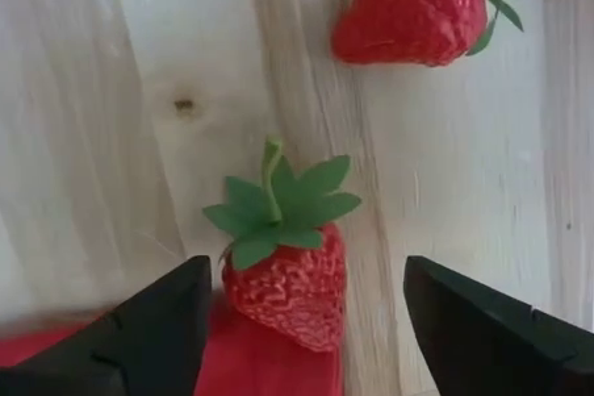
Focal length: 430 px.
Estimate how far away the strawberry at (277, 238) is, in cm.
11.1
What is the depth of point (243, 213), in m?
0.115
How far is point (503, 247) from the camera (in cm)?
13.7
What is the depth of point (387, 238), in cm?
12.9
